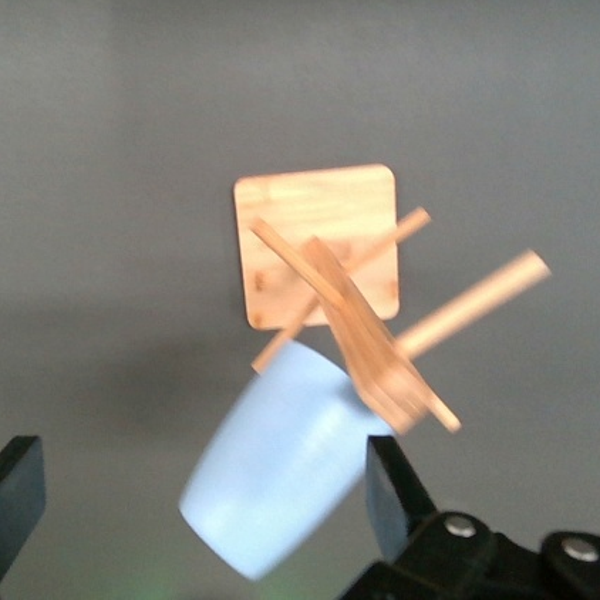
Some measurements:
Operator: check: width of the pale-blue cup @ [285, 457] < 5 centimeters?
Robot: no
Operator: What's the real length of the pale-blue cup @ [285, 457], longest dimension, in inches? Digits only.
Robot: 4.2
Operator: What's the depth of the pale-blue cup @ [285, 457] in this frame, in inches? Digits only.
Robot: 10.6
